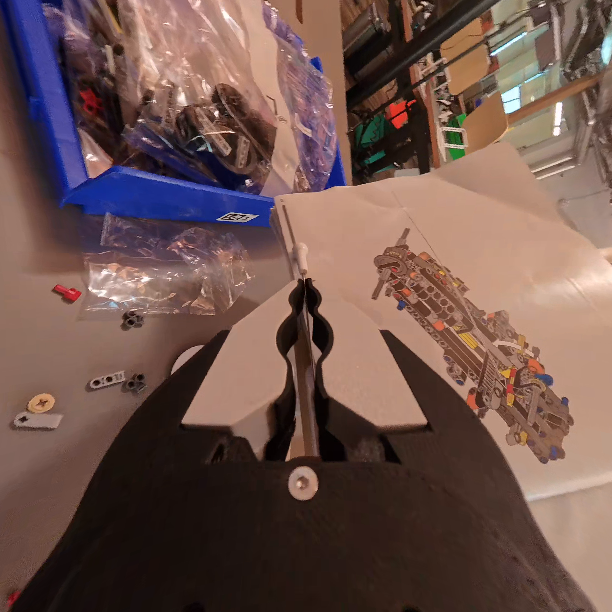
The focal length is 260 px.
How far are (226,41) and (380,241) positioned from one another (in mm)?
207

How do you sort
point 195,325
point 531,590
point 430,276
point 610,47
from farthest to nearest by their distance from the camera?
point 610,47, point 195,325, point 430,276, point 531,590

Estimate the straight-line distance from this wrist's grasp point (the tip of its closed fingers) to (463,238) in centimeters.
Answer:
11.0

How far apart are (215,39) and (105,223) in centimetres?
16.9

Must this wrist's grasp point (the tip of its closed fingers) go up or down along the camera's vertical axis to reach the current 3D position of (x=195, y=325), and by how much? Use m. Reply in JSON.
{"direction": "down", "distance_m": 0.035}

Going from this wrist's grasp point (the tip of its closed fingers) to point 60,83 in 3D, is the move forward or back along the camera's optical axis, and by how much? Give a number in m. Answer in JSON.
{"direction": "forward", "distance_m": 0.020}

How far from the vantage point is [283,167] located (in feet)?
0.825

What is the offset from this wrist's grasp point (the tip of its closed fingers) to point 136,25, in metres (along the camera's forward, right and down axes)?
(0.023, -0.116, -0.177)

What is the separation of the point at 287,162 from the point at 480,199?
0.173 meters

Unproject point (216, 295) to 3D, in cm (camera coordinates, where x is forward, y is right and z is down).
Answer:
(29.0, -10.1, -1.2)

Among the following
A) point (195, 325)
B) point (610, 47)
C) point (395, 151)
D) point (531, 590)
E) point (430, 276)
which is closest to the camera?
point (531, 590)

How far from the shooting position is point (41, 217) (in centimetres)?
19.5

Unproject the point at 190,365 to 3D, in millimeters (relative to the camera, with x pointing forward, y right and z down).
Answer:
(80, -36, 18)

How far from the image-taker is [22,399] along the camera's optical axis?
0.175 m

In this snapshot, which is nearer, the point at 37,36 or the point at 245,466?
the point at 245,466

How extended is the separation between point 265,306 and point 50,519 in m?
0.228

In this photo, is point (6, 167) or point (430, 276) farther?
point (6, 167)

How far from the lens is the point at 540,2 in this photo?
4.273 feet

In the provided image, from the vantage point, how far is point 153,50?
18.1cm

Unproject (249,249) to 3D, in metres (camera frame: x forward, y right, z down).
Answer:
(0.342, -0.075, -0.076)

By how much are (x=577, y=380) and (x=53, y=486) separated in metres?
0.336

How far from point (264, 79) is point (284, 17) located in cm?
40.8

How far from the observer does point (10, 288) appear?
17.8cm

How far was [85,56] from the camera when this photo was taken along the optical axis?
189 millimetres

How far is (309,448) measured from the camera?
14.2cm

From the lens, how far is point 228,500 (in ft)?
0.154

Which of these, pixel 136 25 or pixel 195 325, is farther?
pixel 195 325
